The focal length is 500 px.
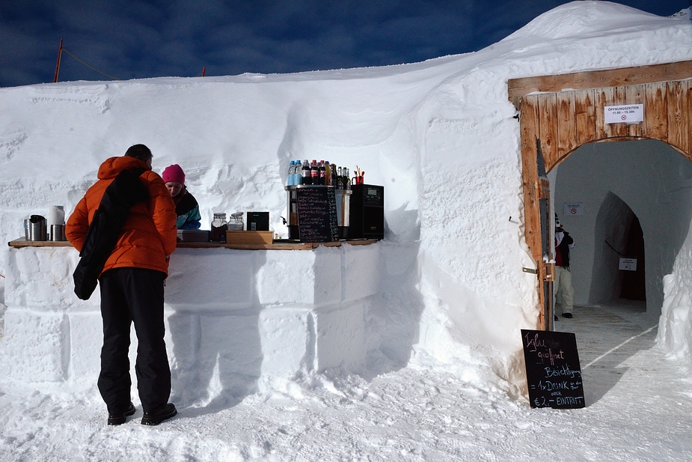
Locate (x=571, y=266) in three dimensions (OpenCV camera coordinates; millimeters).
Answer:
(3657, 571, 8117)

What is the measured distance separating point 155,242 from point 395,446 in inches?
69.8

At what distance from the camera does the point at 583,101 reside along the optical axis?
4.16 meters

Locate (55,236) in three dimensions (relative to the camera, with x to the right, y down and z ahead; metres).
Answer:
(-2.00, 0.04, 3.45)

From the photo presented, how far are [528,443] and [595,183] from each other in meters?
6.23

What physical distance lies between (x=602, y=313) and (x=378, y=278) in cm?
439

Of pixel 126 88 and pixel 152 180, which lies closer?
pixel 152 180

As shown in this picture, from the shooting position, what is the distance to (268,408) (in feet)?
10.2

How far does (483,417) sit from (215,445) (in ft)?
5.32

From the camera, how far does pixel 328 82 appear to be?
22.6 feet

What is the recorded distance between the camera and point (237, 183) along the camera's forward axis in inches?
216

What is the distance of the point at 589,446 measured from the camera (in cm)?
272

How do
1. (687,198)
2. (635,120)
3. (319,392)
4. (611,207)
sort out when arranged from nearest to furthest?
(319,392)
(635,120)
(687,198)
(611,207)

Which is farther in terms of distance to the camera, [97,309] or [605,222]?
[605,222]

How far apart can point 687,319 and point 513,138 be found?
2.25m

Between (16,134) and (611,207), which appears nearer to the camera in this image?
(16,134)

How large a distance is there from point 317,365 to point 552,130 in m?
2.73

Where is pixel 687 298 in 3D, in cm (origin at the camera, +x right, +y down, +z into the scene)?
(314, 62, 459)

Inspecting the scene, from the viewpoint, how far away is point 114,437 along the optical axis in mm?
2688

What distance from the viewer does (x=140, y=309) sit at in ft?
9.25

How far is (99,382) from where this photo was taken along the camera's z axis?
9.35 ft

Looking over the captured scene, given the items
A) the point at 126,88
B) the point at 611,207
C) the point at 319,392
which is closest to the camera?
the point at 319,392

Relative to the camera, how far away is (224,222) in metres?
3.47
